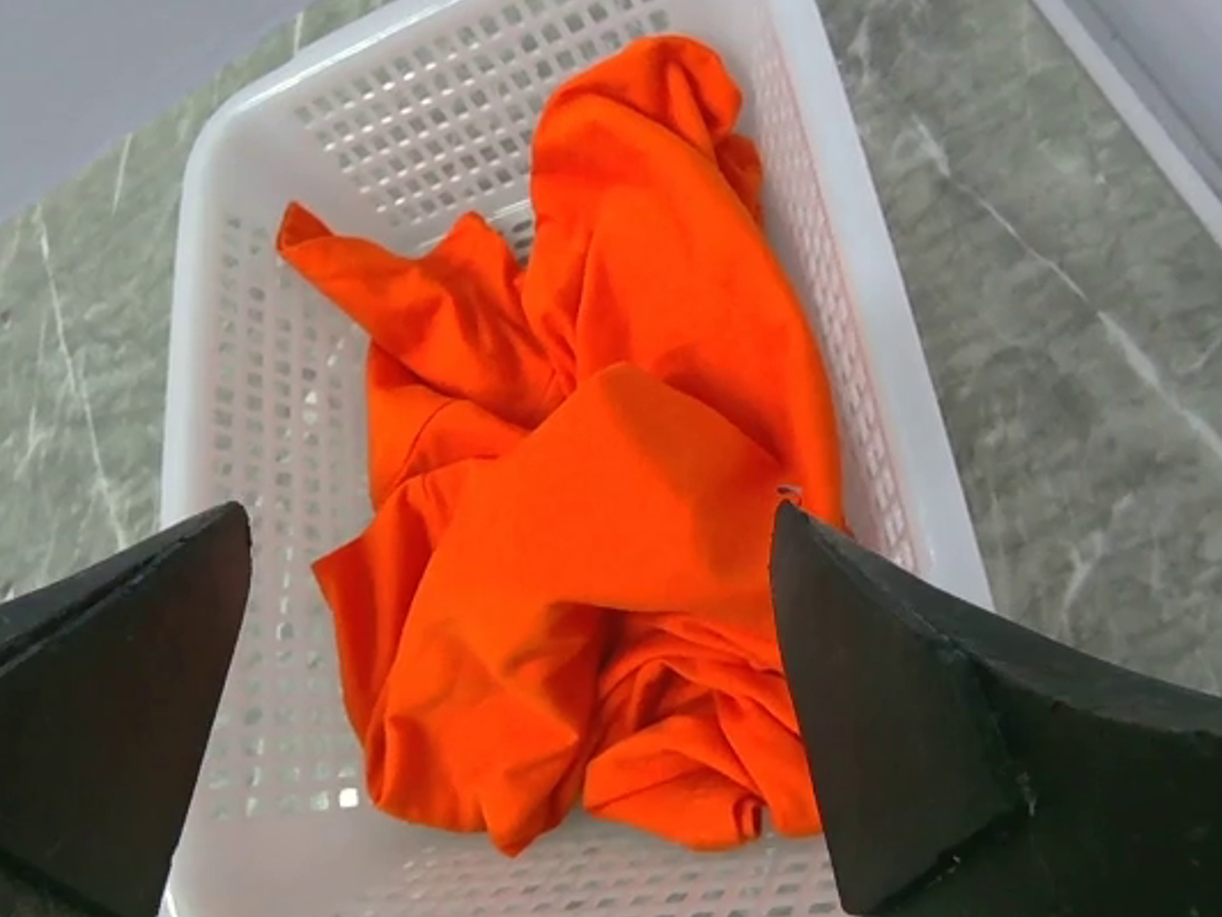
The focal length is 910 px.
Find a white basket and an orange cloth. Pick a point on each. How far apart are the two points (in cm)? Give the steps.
White basket: at (398, 125), depth ≈ 39.6 cm
Orange cloth: at (598, 417), depth ≈ 28.0 cm
Difference in the image plane ≈ 15.1 cm
Depth difference = 39.6 − 28.0 = 11.6 cm
Total distance = √(difference in the image plane² + depth difference²) = √(15.1² + 11.6²) = 19.0 cm
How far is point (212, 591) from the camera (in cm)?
13.4
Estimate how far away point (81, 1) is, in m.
0.532
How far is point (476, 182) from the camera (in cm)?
42.2
